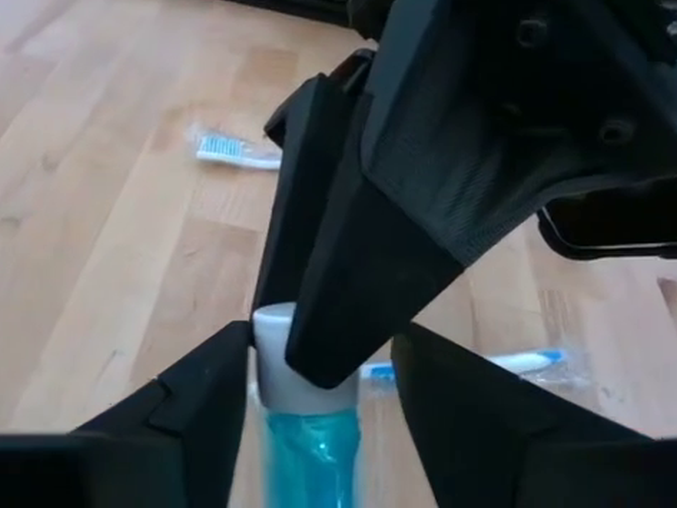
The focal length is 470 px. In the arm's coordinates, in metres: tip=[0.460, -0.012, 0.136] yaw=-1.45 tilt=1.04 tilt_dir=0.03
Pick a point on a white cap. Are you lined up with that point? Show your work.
White cap: at (289, 394)
Going straight down, the gripper lands at: (318, 335)
Error right in the image ~ -0.008 m
Error up in the image ~ -0.016 m
Image right, in the arm's axes = (cos(yaw), sin(yaw)) = (cos(-1.45), sin(-1.45)) = (0.121, -0.993)
Image up, in the arm's axes = (-sin(yaw), cos(yaw)) = (0.993, 0.121)
Move = error right * image right + error up * image up = -0.008 * (0.121, -0.993) + (-0.016) * (0.993, 0.121) = (-0.017, 0.006) m
Goal = tip + move = (0.460, -0.012) + (-0.017, 0.006) = (0.443, -0.006) m
Length of the move = sqrt((-0.017)**2 + 0.006**2) = 0.018 m
Lined up (within 0.02 m)? 0.018 < 0.02, so yes
